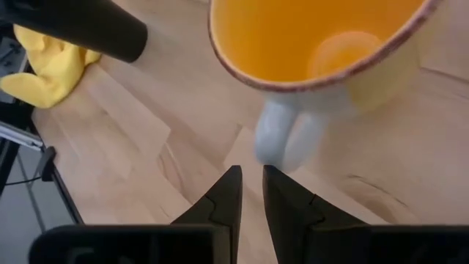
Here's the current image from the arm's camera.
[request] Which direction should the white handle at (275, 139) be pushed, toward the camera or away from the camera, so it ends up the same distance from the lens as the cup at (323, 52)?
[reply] away from the camera
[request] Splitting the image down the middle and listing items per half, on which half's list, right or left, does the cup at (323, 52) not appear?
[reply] left
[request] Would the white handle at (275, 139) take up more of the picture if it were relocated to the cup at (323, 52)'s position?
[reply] no
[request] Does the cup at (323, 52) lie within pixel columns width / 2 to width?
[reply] yes
